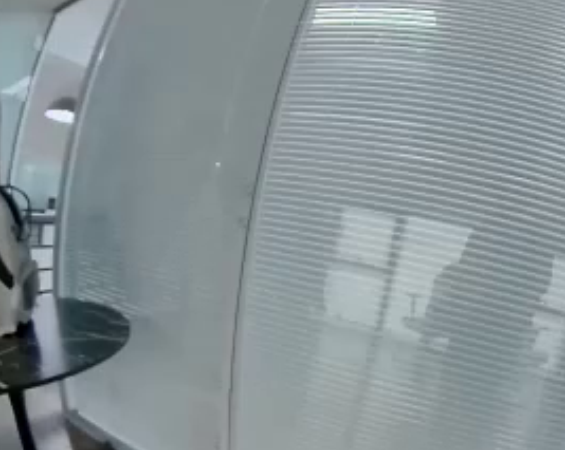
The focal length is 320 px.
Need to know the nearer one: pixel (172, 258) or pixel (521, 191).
pixel (521, 191)

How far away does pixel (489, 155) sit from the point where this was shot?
75.4cm

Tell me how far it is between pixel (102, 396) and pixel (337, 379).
117.7cm

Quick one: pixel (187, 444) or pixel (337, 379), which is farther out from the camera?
pixel (187, 444)

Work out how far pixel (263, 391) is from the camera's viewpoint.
95.8cm

